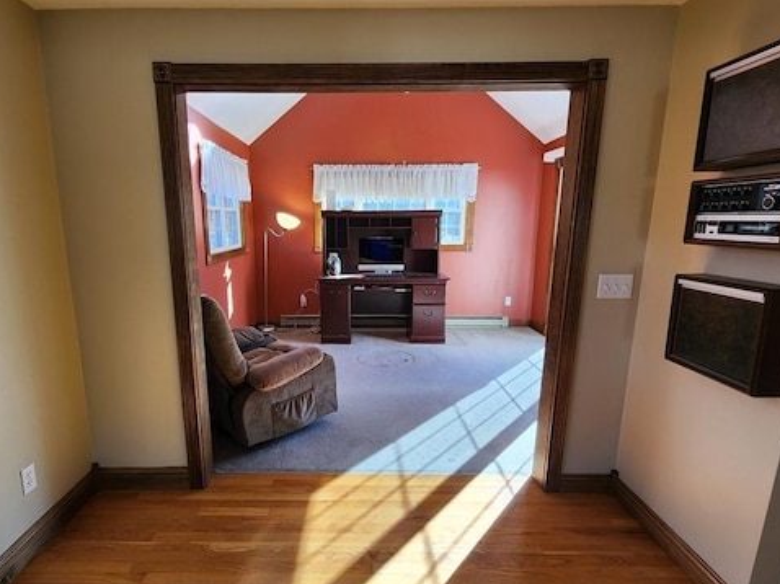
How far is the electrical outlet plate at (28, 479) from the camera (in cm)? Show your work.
Endpoints: (26, 465), (31, 493)
Real span ≈ 11.9 cm
Span in the image = √((31 - 26)² + (493 - 465)²) = 28 px
Focal length ≈ 430 px
Distance = focal length × real span / span in the image = 430 × 11.9 / 28 = 182.8 cm
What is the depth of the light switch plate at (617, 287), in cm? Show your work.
Endpoints: (596, 285), (633, 285)
Real span ≈ 17.5 cm
Span in the image = 633 - 596 = 37 px
Distance = focal length × real span / span in the image = 430 × 17.5 / 37 = 203.4 cm
